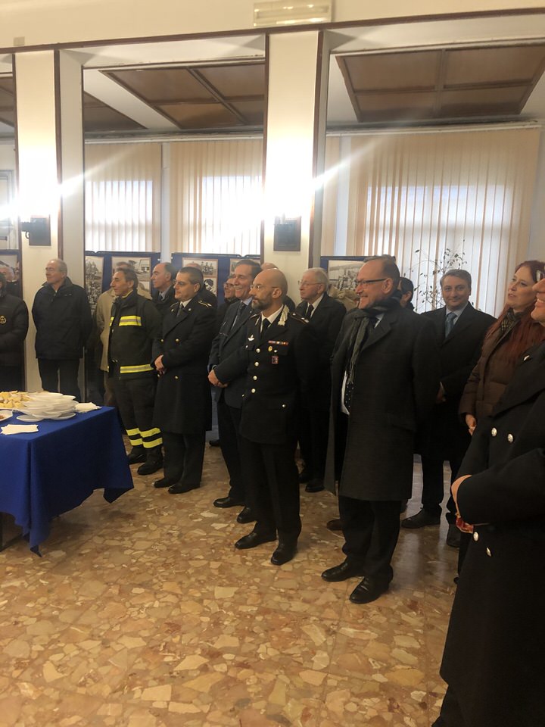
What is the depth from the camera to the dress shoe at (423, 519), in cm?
412.2
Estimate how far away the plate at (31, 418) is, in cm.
367.0
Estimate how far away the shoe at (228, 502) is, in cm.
434.8
